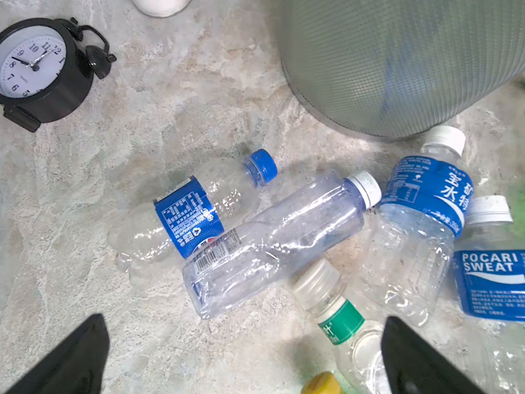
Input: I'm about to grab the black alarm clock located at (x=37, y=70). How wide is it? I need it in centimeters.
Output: Probably around 13.3 cm.
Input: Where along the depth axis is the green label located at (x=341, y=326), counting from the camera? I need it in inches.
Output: I'd estimate 9.2 in.
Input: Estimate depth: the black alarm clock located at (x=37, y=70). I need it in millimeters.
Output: It's about 338 mm away.
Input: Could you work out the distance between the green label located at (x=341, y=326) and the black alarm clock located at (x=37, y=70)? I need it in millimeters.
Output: Best guess: 385 mm.
